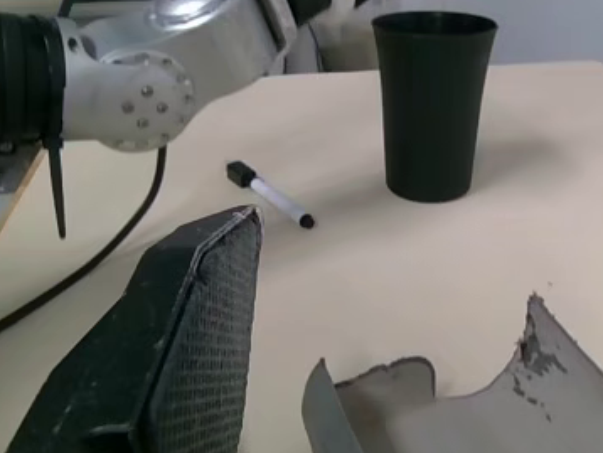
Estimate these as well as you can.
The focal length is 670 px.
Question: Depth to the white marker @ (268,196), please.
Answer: About 455 millimeters.

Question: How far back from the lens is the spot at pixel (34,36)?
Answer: About 300 millimeters.

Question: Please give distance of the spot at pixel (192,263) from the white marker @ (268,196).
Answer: About 380 millimeters.

